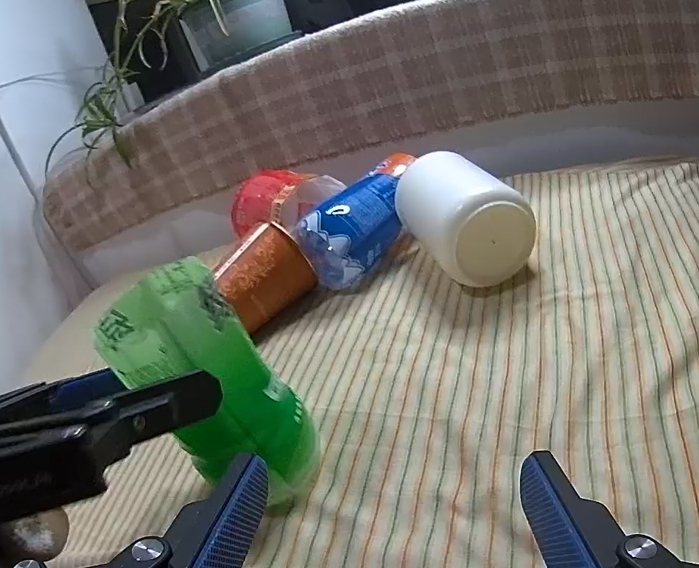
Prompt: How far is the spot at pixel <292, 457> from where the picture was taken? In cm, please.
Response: It's 19.8 cm away.

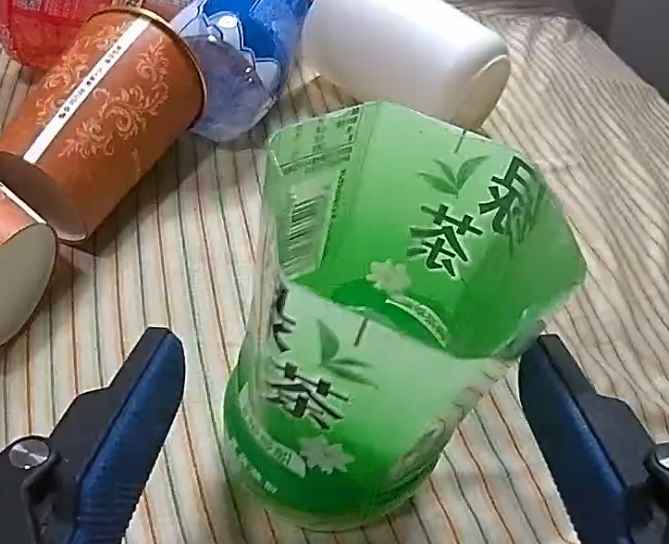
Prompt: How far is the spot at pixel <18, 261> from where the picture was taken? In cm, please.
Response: It's 16.7 cm away.

